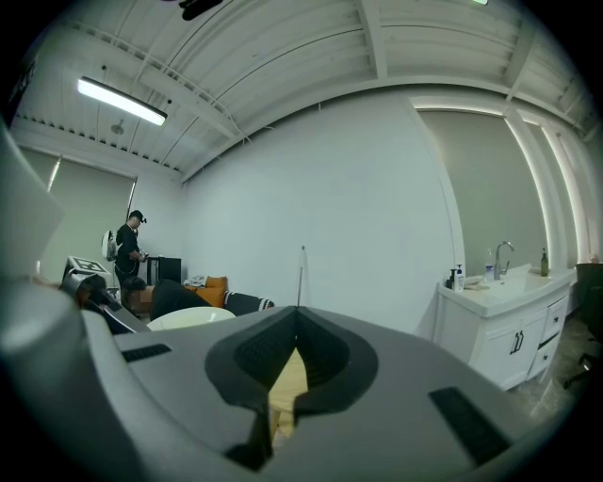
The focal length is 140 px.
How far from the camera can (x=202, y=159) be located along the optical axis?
192.2 centimetres

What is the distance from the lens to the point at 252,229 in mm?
1416

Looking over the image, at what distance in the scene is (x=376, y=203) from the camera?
3.082 feet

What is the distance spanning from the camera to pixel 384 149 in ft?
3.037

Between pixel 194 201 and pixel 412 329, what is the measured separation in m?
3.243

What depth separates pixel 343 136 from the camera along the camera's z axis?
1.081 metres

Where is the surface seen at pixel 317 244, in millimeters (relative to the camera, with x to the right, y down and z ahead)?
(127, 35, 1103)

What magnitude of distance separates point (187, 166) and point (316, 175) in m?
2.659

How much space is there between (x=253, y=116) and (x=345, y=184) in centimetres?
146.6

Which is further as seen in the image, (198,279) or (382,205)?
(198,279)

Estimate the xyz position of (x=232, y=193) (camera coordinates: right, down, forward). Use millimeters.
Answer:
(-864, -579, 1629)

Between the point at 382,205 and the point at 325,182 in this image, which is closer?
the point at 382,205

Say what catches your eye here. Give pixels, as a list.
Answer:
- plate (187, 318)

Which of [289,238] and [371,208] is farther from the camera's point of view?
[289,238]

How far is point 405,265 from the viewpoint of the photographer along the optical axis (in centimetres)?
82.2

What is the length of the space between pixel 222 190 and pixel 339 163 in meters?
1.528

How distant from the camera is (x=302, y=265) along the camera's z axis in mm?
1140

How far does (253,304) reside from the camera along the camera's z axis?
1229 millimetres
